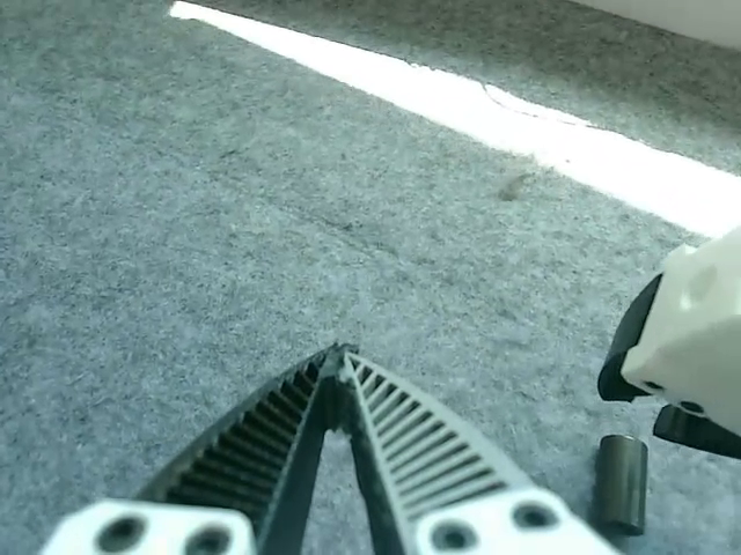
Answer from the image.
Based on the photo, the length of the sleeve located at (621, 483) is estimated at 3.6 cm.
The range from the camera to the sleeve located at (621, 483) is 20.0 cm.
